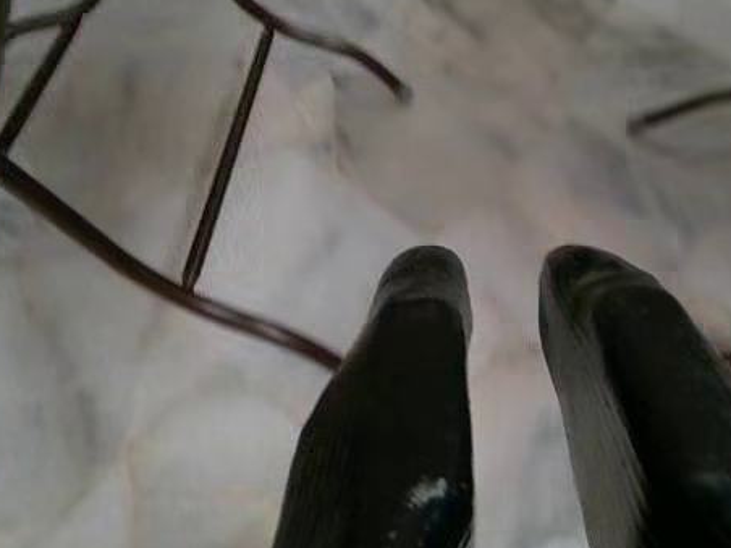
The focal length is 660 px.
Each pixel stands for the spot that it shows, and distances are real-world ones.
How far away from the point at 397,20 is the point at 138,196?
529 millimetres

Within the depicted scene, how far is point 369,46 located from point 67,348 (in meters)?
0.639

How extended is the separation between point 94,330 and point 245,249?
20.1 cm

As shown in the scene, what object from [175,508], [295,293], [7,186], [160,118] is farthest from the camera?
[160,118]

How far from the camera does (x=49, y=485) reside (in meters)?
0.719

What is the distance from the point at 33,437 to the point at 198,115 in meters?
0.472

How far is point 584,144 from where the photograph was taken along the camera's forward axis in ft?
3.122

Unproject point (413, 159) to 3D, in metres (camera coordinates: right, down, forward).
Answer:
(0.070, -0.167, 0.932)

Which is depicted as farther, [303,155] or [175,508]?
[303,155]

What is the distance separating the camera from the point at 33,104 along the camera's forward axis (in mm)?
812

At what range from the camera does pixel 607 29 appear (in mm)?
1098

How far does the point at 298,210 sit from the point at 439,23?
0.460 metres

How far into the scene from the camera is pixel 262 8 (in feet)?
2.844

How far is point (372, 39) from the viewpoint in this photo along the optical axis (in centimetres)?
107.0

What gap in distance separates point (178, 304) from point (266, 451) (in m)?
0.192

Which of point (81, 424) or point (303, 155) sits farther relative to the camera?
point (303, 155)

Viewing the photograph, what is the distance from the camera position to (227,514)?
0.701 metres

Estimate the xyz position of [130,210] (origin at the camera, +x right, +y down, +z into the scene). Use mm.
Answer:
(-308, -85, 881)

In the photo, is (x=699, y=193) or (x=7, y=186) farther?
(x=699, y=193)

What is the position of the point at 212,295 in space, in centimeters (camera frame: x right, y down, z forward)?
(-18.7, 2.4, 82.7)

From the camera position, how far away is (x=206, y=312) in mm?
673

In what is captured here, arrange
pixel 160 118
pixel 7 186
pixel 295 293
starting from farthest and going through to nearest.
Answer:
pixel 160 118 → pixel 295 293 → pixel 7 186

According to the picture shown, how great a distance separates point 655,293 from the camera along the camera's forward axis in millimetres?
72
